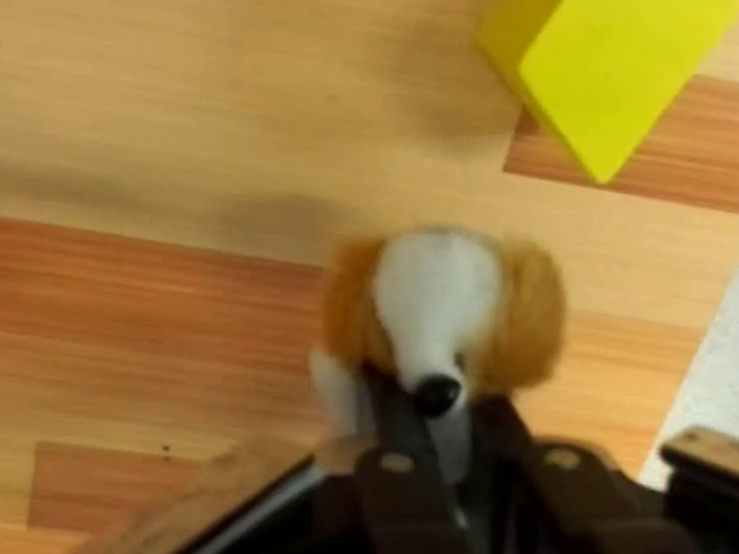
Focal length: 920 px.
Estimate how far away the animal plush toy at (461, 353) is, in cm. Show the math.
Real span ≈ 4.3 cm
Opposite edges: (321, 324), (551, 373)
Apparent span = √((551 − 321)² + (373 − 324)²) = 235 px
Distance from the camera = focal length × real span ÷ apparent span = 920 × 4.3 ÷ 235 = 16.8 cm
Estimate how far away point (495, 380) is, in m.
0.162
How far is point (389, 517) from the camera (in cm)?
10.9
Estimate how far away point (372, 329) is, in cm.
16.5
